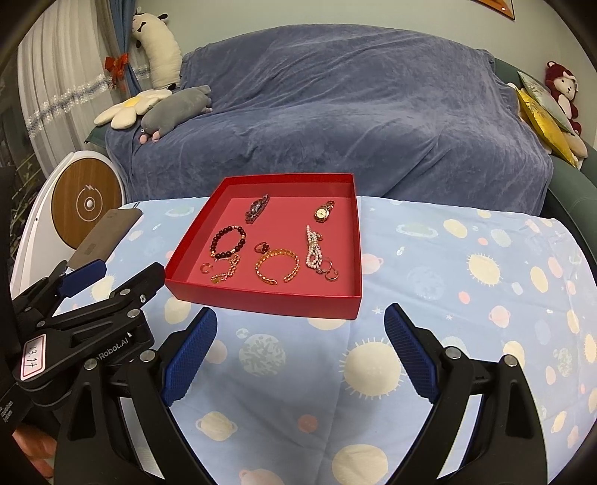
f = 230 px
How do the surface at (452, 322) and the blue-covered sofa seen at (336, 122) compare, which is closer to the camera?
The surface at (452, 322)
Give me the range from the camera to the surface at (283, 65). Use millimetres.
924 mm
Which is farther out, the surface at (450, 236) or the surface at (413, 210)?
The surface at (413, 210)
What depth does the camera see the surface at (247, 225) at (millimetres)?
378 mm
